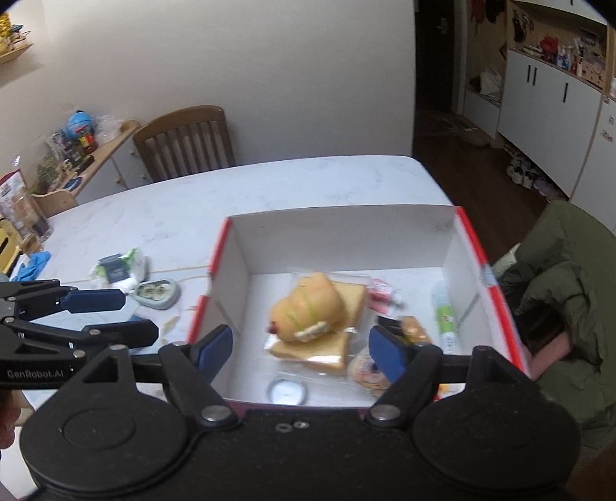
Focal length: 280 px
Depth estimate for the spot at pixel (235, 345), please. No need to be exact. roughly 322 mm
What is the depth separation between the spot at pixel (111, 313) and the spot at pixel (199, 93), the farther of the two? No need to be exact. roughly 634 mm
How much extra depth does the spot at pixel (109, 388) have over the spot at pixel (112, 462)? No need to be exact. roughly 21 mm
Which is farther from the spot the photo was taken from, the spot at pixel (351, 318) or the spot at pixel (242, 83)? the spot at pixel (242, 83)
